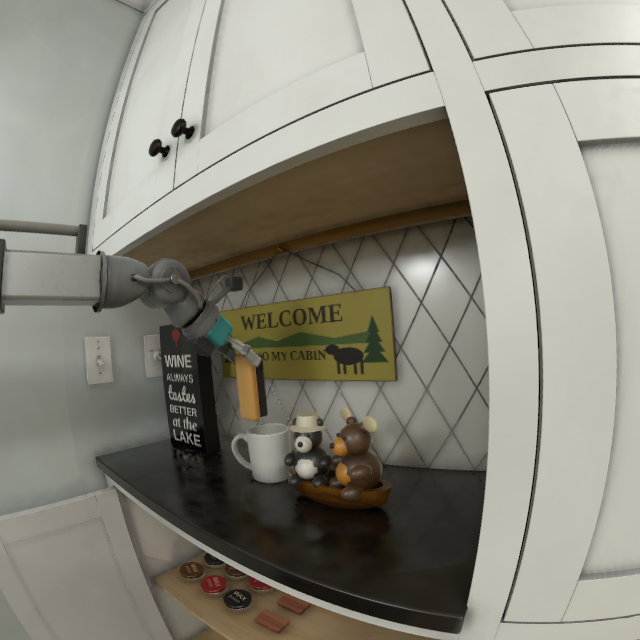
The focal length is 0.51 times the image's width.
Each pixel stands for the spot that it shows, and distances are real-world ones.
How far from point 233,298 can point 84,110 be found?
70.1 centimetres

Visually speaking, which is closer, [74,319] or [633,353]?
[633,353]

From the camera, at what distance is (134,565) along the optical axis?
565mm

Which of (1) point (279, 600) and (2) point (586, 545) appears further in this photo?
(1) point (279, 600)

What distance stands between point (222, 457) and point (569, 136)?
783 mm

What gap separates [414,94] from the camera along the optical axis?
0.760 ft

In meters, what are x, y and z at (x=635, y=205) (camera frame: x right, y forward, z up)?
(0.229, 0.148, 0.083)

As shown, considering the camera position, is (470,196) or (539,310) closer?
(539,310)

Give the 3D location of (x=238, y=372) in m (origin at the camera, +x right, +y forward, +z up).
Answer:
(-0.142, 0.555, -0.092)

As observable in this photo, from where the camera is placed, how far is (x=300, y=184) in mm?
421

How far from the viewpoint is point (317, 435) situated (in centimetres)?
46.4

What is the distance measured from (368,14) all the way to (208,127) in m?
0.27

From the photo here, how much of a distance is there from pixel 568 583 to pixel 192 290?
0.55m

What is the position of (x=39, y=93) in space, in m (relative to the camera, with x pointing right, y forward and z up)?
(-0.726, 0.475, 0.586)

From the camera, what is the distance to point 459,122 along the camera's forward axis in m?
0.21

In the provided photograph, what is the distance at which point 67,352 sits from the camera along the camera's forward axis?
59.7 cm

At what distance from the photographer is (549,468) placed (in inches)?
7.04

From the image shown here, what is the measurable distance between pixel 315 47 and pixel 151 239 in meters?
0.45

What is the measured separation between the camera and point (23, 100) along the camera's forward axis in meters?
0.44

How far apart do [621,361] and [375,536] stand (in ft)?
1.11

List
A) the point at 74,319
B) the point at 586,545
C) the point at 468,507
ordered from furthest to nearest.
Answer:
the point at 74,319 > the point at 468,507 > the point at 586,545

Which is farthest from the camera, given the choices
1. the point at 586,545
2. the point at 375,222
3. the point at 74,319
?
the point at 74,319

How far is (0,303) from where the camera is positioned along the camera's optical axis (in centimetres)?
23.8
